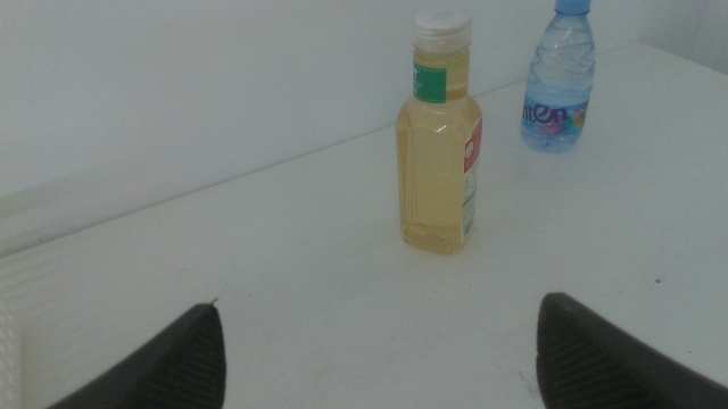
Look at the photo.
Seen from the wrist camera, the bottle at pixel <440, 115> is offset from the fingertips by 2.0 inches right.
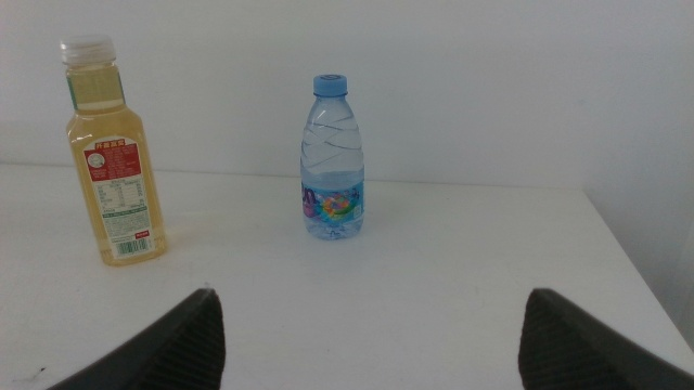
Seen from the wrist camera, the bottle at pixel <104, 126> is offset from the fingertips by 8.2 inches left.
